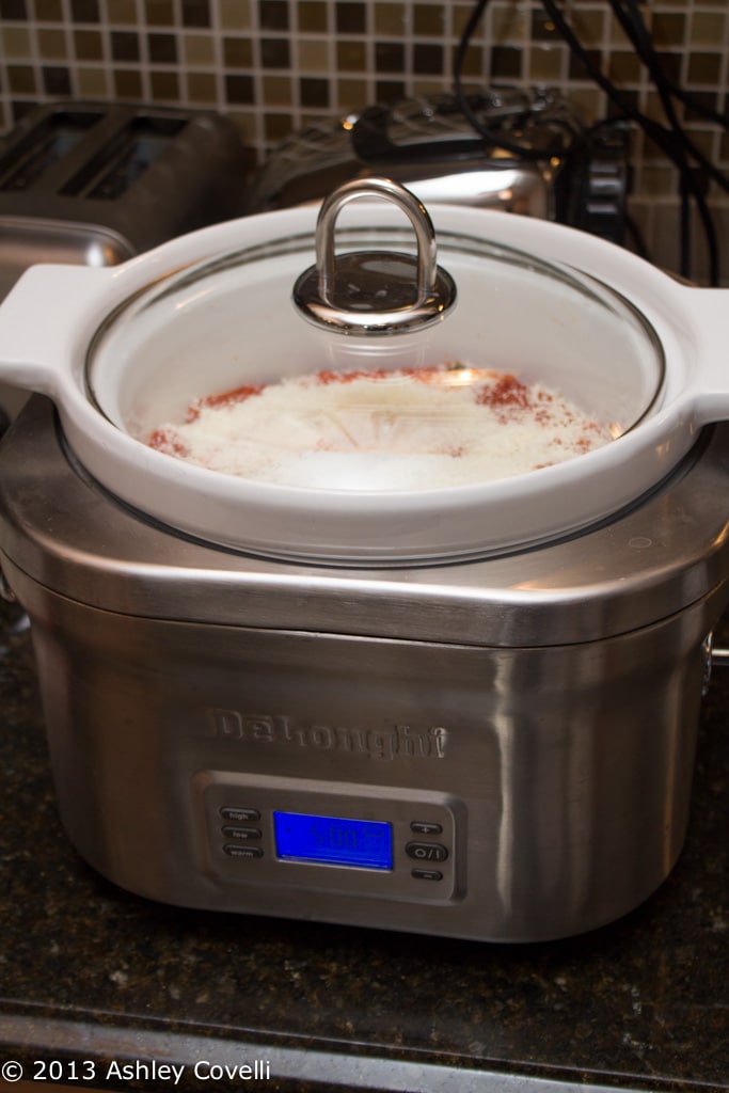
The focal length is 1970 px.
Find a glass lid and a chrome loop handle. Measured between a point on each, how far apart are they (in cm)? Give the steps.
Glass lid: at (383, 380), depth: about 91.4 cm
Chrome loop handle: at (374, 272), depth: about 91.9 cm
Difference across the image: about 5.1 cm
Depth difference = 91.9 - 91.4 = 0.5 cm
Total distance = sqrt(difference across the image^2 + depth difference^2) = sqrt(5.1^2 + 0.5^2) = 5.1 cm
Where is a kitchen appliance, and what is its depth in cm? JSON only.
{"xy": [463, 156], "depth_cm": 112.7}
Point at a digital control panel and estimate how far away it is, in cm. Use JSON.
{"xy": [332, 836], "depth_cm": 86.0}
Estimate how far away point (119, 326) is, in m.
0.922
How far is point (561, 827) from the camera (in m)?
0.843
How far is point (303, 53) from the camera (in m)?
1.271
